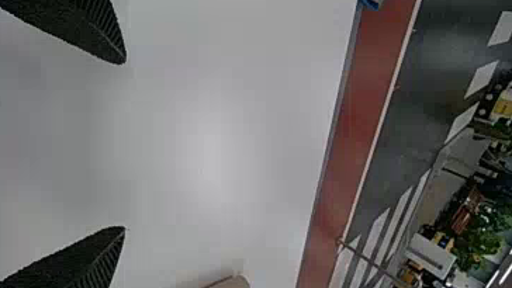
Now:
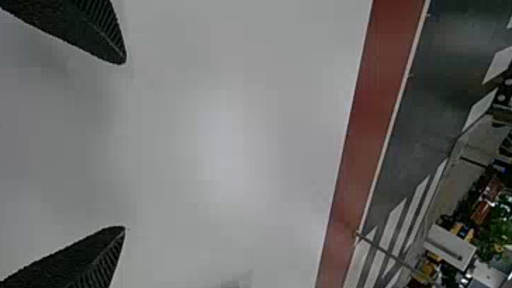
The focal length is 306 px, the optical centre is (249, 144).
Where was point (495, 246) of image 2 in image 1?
[474, 256]
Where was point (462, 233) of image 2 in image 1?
[442, 243]
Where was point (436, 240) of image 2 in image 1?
[418, 249]
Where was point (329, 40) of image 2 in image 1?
[307, 61]
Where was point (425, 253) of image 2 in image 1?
[407, 262]
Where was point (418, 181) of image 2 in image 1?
[401, 192]
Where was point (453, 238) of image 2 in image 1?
[434, 247]
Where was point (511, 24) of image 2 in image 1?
[491, 42]
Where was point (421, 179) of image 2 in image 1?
[404, 189]
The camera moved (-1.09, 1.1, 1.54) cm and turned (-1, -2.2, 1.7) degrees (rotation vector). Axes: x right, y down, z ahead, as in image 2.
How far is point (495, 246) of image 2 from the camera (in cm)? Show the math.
Match in image 1: (474, 256)
Lens distortion: small
Without the rotation = (474, 256) rotated by (1, 2.2, -1.7) degrees = (494, 246)
Disparity in x = 494 − 495 = -1 px, too small to triangulate
Estimated depth ≈ 846.6 cm
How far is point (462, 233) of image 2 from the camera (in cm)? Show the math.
Match in image 1: (442, 243)
Lens distortion: small
Without the rotation = (442, 243) rotated by (1, 2.2, -1.7) degrees = (461, 234)
Disparity in x = 461 − 462 = -1 px, too small to triangulate
Estimated depth ≈ 747.4 cm
